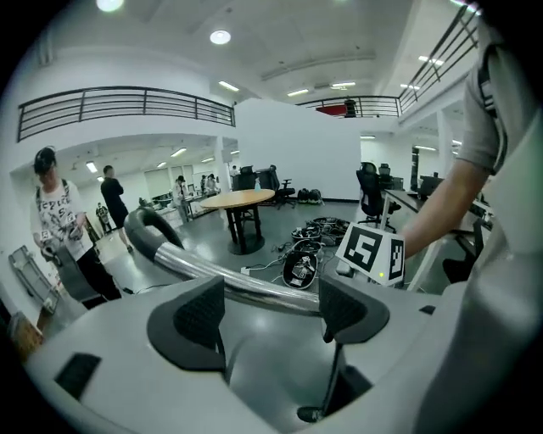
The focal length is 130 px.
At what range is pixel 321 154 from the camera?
332.0 cm

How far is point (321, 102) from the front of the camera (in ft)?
13.48

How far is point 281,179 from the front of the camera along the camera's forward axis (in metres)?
4.00

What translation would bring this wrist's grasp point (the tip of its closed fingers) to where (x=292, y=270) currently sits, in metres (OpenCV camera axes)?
(0.192, 0.508, 1.088)

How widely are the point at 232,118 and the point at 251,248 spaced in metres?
4.88

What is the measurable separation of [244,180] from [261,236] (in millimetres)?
1238

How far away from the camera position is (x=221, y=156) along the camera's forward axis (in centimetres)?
381.4

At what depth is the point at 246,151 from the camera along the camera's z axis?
4207 mm

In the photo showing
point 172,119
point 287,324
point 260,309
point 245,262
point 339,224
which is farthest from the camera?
point 172,119

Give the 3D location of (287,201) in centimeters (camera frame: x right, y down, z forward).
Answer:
(46.5, -39.3, 388.2)

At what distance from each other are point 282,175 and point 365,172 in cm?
264.0

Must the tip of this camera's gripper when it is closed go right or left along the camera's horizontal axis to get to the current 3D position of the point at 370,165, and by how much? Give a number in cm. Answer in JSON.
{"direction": "right", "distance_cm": 137.9}

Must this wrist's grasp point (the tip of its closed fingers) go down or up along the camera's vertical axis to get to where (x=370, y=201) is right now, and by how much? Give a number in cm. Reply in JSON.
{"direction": "up", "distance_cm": 25.1}

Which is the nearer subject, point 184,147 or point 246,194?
point 246,194

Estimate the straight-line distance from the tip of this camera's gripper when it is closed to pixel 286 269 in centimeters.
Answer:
123.2

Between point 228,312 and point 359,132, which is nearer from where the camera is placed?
point 228,312

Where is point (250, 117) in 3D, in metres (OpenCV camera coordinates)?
(-0.721, -3.296, 3.729)

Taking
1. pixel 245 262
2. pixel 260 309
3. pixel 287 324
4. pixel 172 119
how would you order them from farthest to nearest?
pixel 172 119 > pixel 245 262 > pixel 260 309 > pixel 287 324

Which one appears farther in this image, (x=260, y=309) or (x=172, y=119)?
(x=172, y=119)

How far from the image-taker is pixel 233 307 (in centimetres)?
96.9

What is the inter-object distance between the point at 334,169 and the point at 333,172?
76 mm

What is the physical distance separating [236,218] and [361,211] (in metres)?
2.83

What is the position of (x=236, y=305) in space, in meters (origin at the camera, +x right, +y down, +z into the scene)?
(-0.320, 0.823, 0.988)

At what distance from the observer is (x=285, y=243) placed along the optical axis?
187.6 centimetres

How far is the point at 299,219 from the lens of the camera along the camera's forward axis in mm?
2667

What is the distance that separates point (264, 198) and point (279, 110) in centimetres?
354.2

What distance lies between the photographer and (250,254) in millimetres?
1703
